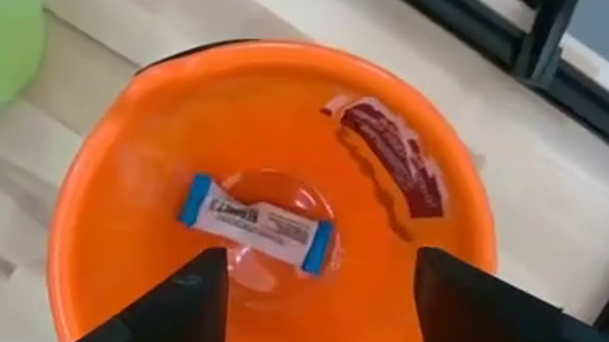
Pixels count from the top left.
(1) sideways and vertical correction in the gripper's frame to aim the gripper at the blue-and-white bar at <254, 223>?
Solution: 29 millimeters to the left / 74 millimeters down
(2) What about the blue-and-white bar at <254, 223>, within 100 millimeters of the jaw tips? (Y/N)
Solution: N
